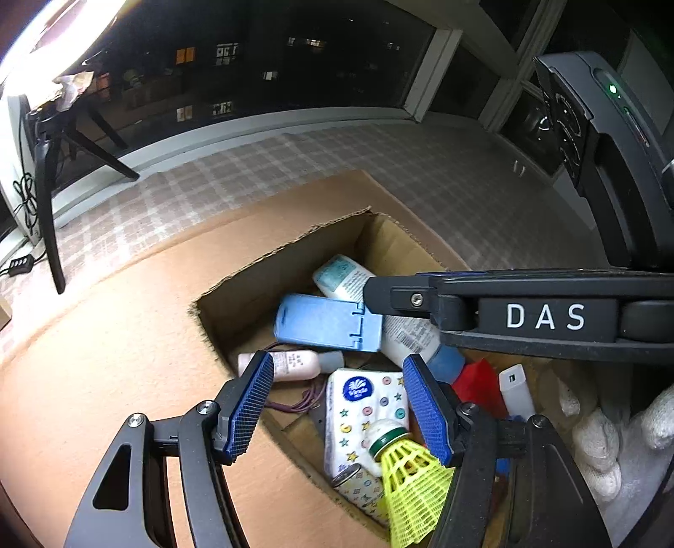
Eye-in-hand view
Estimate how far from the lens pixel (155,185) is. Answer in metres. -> 0.273
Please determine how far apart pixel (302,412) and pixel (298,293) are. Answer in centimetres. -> 10.1
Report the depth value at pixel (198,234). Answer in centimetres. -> 24.2
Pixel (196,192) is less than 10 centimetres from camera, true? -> no
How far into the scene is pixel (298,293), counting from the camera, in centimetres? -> 22.5
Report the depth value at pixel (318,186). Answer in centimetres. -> 32.1
